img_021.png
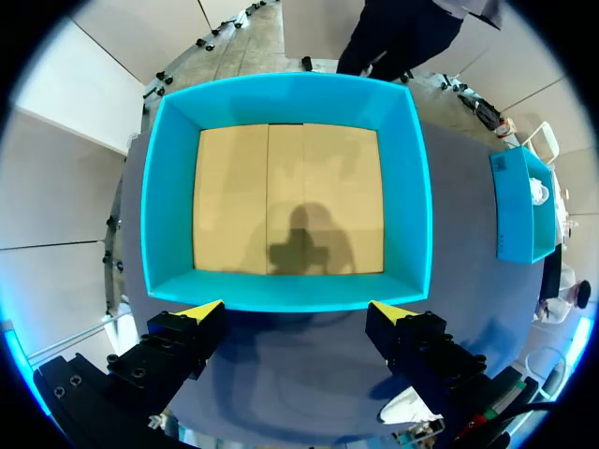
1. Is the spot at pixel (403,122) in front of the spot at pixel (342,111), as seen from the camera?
yes
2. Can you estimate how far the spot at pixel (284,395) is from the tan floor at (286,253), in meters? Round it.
roughly 0.35 metres
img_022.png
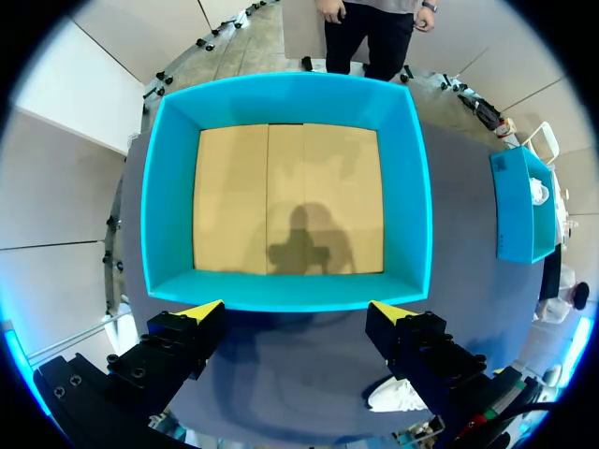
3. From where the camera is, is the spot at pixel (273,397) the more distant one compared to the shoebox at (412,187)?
yes
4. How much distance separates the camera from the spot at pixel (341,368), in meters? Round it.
roughly 0.35 metres
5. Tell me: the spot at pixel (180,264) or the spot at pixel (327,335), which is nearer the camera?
the spot at pixel (180,264)
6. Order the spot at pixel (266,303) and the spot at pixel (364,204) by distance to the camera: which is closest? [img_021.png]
the spot at pixel (266,303)
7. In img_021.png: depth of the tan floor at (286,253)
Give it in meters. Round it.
roughly 0.34 metres
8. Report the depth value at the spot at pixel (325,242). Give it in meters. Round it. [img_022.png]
roughly 0.34 metres
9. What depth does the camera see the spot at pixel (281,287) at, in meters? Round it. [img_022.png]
roughly 0.27 metres
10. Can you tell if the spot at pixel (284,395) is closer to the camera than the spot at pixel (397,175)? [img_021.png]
no
